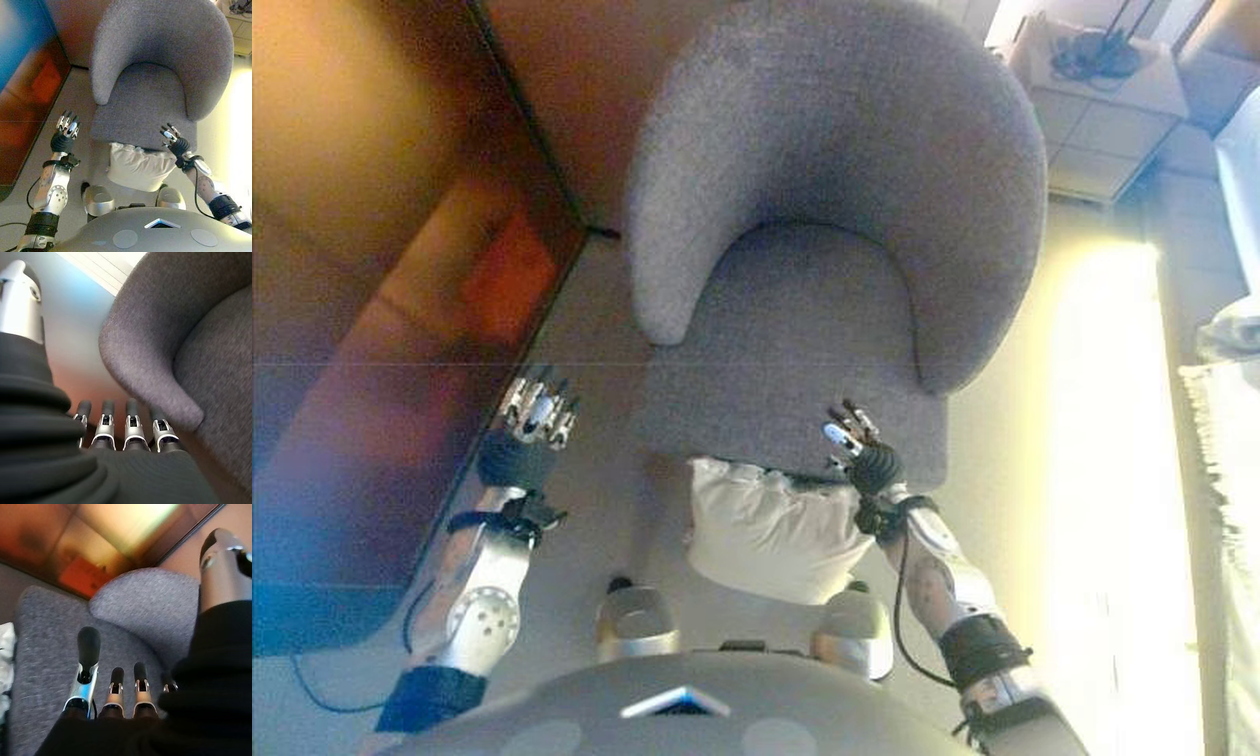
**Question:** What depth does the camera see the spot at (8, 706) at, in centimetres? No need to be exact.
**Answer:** ~30 centimeters

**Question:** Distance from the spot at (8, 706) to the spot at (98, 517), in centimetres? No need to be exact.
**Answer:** ~86 centimeters

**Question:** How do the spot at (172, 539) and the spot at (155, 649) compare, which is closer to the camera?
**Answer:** the spot at (155, 649)

